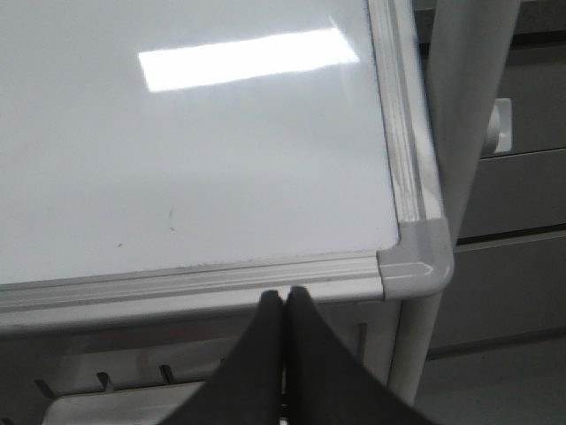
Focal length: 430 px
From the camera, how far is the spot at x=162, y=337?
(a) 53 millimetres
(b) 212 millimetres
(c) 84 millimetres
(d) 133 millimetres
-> (b)
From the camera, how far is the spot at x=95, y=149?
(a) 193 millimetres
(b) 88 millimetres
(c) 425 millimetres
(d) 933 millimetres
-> (a)
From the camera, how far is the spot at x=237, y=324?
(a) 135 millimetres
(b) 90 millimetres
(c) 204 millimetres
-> (c)
